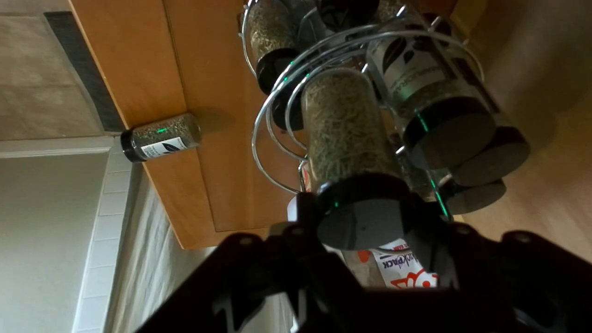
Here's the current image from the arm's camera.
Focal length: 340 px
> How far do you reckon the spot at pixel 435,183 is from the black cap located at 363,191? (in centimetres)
11.7 cm
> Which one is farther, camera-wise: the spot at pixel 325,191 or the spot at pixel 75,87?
The spot at pixel 75,87
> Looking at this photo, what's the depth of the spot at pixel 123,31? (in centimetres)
34.9 cm
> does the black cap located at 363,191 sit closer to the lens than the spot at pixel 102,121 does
Yes
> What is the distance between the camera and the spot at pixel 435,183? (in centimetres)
23.9 cm
